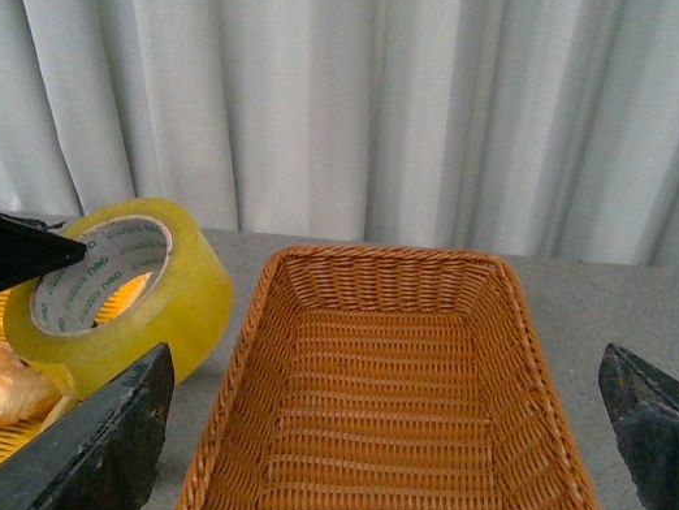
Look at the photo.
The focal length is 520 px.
In this image, the depth of pixel (246, 142) is roughly 646mm.
In this image, the depth of the basket at (372, 405) is roughly 434mm.
In this image, the depth of the pale curtain at (437, 78) is roughly 560mm.
In this image, the depth of pixel (662, 191) is roughly 596mm.
In this image, the depth of pixel (223, 394) is roughly 370mm.
In this image, the depth of the tape at (165, 299) is roughly 269mm.
